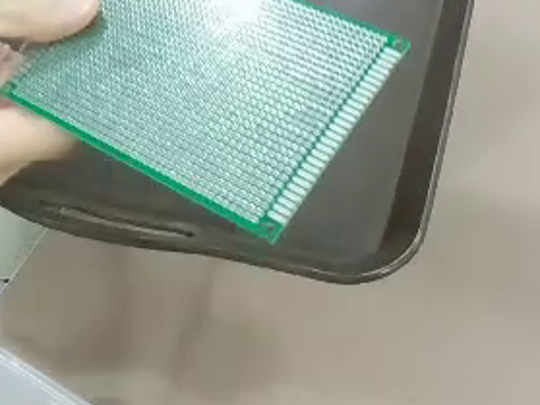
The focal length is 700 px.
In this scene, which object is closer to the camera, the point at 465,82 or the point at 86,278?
the point at 86,278

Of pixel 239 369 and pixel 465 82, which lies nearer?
pixel 239 369

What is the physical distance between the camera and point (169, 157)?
27.1 centimetres

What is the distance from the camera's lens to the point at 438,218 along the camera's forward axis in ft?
1.893

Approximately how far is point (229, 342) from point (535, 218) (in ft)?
0.911

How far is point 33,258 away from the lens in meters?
0.598

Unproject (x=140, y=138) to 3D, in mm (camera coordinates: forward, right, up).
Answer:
(277, -52, 26)

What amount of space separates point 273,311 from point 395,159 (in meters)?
0.220

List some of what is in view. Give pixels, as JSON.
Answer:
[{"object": "green board", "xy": [211, 80]}]

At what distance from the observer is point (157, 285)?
0.572 meters

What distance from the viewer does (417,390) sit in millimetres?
507

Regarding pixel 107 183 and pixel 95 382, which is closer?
pixel 107 183

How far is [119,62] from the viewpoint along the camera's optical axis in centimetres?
29.8

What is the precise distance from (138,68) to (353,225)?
13.4 centimetres

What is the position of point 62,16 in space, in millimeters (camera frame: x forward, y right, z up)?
(293, -91, 83)

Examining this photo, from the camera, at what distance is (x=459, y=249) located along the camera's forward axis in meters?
0.561

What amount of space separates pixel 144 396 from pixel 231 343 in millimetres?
80

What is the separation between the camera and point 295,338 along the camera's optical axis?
1.766 ft
